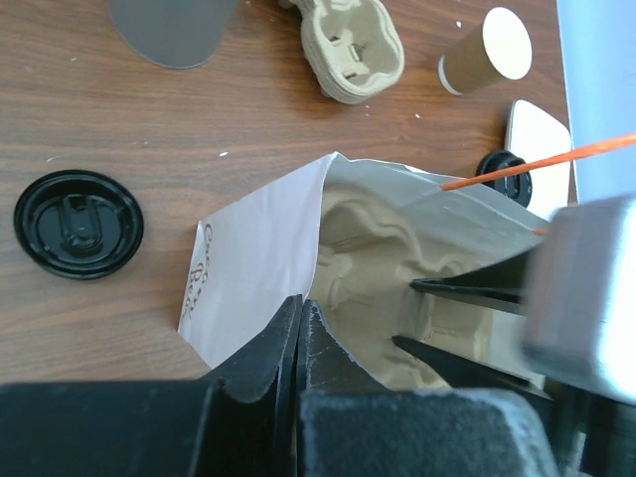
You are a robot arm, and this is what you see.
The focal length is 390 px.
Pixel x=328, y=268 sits 25.0 cm from the camera.
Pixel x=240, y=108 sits 41.1 cm from the camera.
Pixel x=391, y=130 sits 50.5 cm from the camera.
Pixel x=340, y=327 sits 24.9 cm from the camera.
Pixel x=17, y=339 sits 31.3 cm from the camera.
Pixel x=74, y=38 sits 34.1 cm from the camera.
